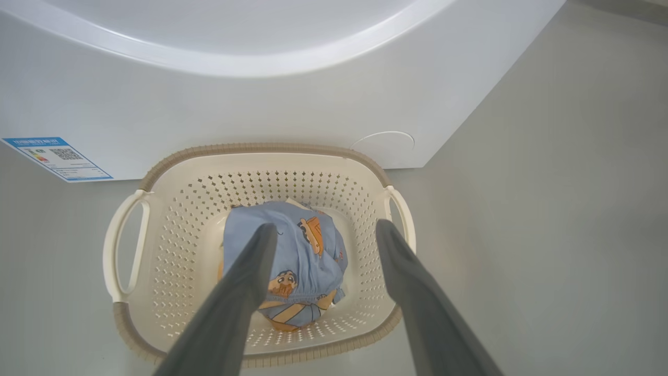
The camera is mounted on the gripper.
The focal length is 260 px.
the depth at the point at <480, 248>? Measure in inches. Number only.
18
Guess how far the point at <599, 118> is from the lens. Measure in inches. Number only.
27
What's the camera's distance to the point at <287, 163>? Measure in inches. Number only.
14
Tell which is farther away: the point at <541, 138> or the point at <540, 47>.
point at <540, 47>
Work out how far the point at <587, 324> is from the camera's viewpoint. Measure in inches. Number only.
17
